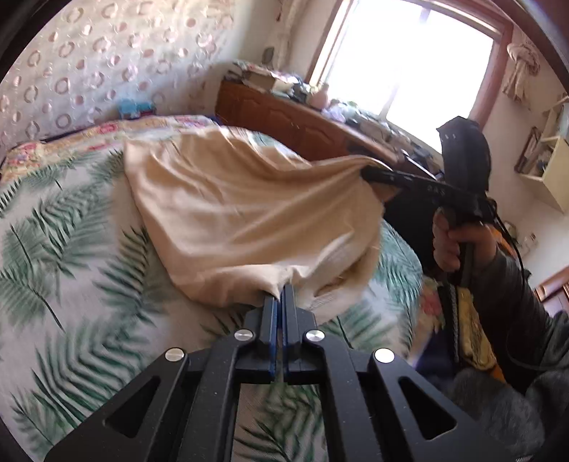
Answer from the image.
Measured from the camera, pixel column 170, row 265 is 17 centimeters away.
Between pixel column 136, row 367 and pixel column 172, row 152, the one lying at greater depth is pixel column 172, row 152.
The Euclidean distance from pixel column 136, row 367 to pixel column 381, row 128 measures 164 centimeters.
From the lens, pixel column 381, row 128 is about 131 centimeters away.
